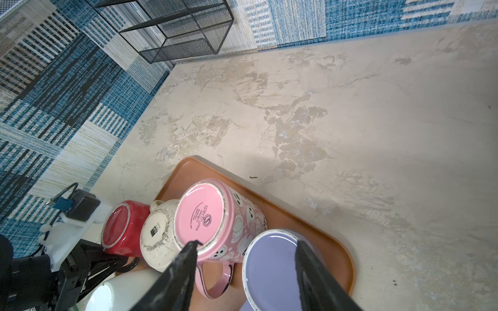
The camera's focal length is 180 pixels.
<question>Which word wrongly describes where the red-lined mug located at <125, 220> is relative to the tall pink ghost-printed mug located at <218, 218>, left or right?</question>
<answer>Right.</answer>
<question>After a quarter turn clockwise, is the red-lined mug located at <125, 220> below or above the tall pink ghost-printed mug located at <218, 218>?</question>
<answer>Above.</answer>
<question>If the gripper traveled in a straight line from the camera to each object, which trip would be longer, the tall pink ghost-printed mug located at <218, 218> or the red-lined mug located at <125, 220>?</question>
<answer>The red-lined mug.</answer>
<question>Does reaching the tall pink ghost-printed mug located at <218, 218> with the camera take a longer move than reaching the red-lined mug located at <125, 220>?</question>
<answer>No.</answer>
